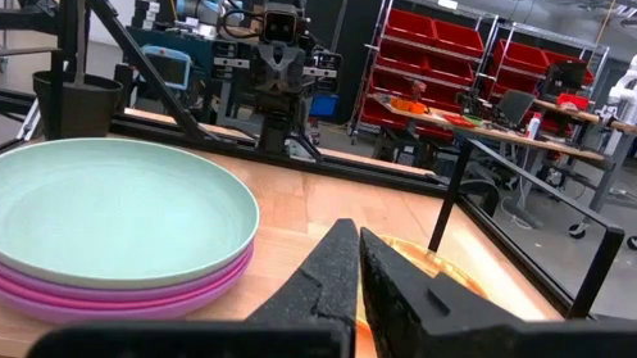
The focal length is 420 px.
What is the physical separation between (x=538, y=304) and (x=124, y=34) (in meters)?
0.703

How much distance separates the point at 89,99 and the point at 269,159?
11.64 inches

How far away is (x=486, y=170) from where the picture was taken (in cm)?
388.7

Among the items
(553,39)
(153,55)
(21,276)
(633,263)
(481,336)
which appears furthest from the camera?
(553,39)

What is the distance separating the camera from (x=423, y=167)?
286.8cm

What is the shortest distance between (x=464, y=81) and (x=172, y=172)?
3.650 metres

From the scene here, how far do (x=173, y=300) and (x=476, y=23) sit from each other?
14.598 ft

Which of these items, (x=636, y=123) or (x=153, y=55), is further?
(x=636, y=123)

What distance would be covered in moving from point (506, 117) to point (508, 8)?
5.620ft

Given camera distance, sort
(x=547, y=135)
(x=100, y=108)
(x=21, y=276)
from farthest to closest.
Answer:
(x=547, y=135) → (x=100, y=108) → (x=21, y=276)

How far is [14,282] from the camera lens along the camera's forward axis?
22.4 cm

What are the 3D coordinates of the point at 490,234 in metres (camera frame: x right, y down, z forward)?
(0.264, 0.084, 0.646)

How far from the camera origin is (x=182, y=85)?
2.515m

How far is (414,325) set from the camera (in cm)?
6.3

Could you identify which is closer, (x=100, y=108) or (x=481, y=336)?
(x=481, y=336)

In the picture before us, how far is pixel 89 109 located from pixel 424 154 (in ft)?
8.226

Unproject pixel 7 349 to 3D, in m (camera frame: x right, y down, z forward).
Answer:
(-0.172, 0.094, 0.228)

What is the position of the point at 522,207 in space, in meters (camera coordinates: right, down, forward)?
(1.662, 0.227, 3.414)

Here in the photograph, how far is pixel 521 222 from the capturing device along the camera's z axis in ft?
10.616

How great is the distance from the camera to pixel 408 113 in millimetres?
2892

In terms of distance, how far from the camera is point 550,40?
4.176m

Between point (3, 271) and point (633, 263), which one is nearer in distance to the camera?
point (3, 271)

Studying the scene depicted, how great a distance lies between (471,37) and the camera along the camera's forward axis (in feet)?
12.074
